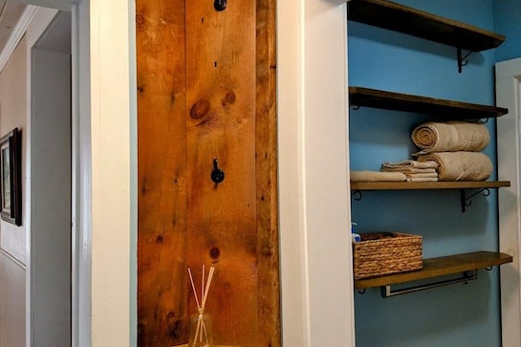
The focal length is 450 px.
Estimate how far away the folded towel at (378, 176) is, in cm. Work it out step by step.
Endpoints: (350, 176), (406, 176)
True size ≈ 19.1 cm
Size in pixels = 406 - 350 = 56 px
Distance from the camera = focal length * true size / size in pixels = 450 * 19.1 / 56 = 153.5 cm
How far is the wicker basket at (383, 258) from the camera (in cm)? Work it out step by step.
Endpoints: (352, 256), (422, 252)
True size ≈ 24.4 cm
Size in pixels = sqrt((422 - 352)^2 + (256 - 252)^2) = 70 px
Distance from the camera = focal length * true size / size in pixels = 450 * 24.4 / 70 = 156.9 cm
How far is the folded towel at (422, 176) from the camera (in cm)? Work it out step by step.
Endpoints: (406, 177), (438, 177)
True size ≈ 11.9 cm
Size in pixels = 438 - 406 = 32 px
Distance from the camera = focal length * true size / size in pixels = 450 * 11.9 / 32 = 167.3 cm
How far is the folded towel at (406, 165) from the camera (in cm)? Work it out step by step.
Endpoints: (381, 166), (437, 164)
True size ≈ 21.4 cm
Size in pixels = sqrt((437 - 381)^2 + (166 - 164)^2) = 56 px
Distance from the camera = focal length * true size / size in pixels = 450 * 21.4 / 56 = 172.0 cm
